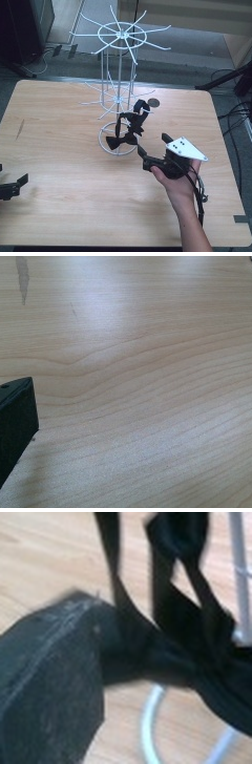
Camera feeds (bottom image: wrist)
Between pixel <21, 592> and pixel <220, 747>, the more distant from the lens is pixel <21, 592>.
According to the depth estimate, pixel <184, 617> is 18 cm from the camera.
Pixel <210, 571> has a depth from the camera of 40 cm.
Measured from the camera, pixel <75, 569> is 45 cm away.
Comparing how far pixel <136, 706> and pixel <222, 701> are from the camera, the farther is pixel <136, 706>.
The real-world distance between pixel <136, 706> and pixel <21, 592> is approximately 16 cm.
